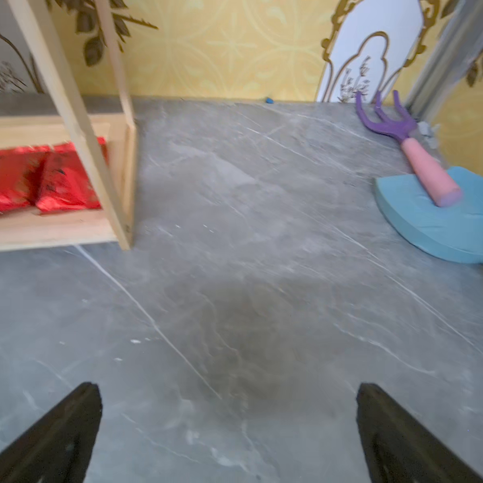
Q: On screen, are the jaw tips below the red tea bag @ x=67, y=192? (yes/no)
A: yes
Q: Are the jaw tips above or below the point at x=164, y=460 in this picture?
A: above
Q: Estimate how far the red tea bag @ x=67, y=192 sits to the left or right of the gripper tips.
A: left by 14.6 cm
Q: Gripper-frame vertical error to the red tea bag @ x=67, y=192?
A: up by 1.6 cm
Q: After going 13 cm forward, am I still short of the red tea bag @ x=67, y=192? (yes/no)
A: yes
